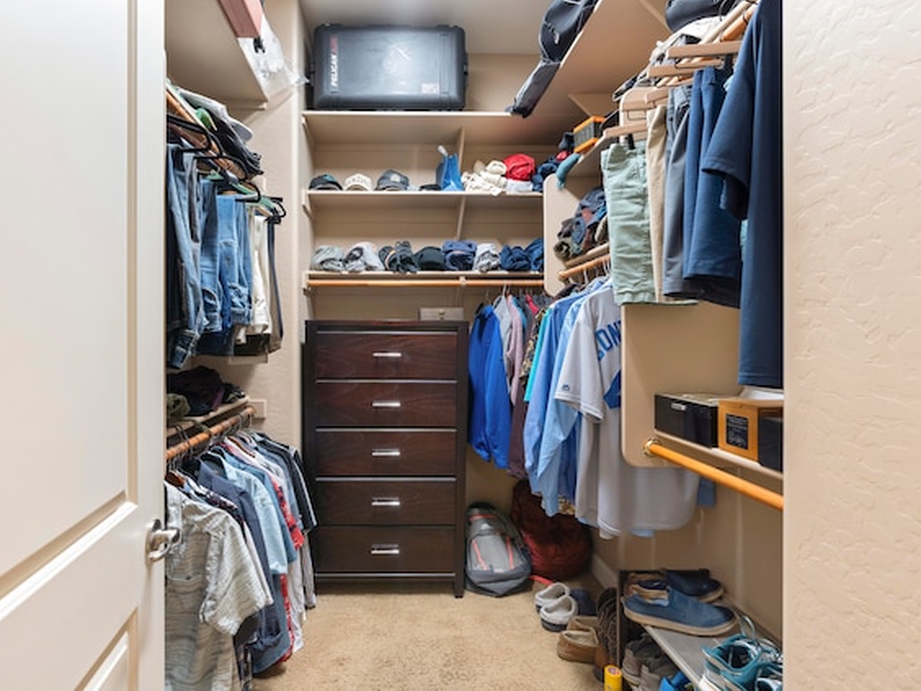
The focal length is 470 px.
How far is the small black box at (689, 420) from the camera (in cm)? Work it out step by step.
Edge pixels: (654, 420), (718, 420)
Real size across the view ≈ 15.0 cm
Size in the image = 718 − 654 = 64 px
Distance = focal length × real size ÷ size in the image = 470 × 15.0 ÷ 64 = 110.2 cm
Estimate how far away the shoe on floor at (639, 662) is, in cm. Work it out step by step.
Edge pixels: (642, 635), (641, 689)
Real size across the view ≈ 16.5 cm
Size in the image = √((642 − 641)² + (689 − 635)²) = 54 px
Distance = focal length × real size ÷ size in the image = 470 × 16.5 ÷ 54 = 143.6 cm
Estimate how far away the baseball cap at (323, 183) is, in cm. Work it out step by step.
Edge pixels: (308, 186), (342, 187)
Real size across the view ≈ 17.5 cm
Size in the image = √((342 − 308)² + (187 − 186)²) = 34 px
Distance = focal length × real size ÷ size in the image = 470 × 17.5 ÷ 34 = 241.9 cm
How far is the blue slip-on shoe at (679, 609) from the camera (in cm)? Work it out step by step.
Edge pixels: (622, 600), (737, 624)
Real size across the view ≈ 33.4 cm
Size in the image = √((737 − 622)² + (624 − 600)²) = 117 px
Distance = focal length × real size ÷ size in the image = 470 × 33.4 ÷ 117 = 134.2 cm
